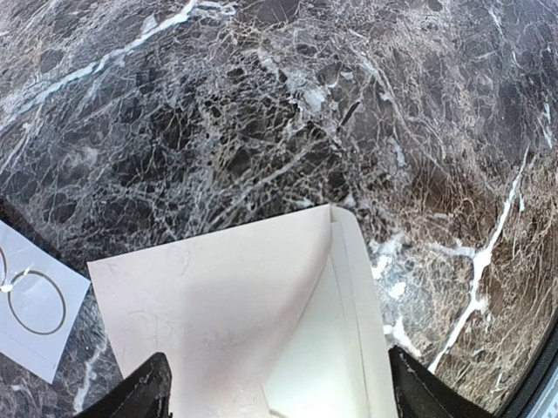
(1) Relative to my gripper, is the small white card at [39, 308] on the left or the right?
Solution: Left.
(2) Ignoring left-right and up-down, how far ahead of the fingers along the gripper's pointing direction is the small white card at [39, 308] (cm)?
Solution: Around 1.6 cm.
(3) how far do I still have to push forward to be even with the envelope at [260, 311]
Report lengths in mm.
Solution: Around 32 mm.
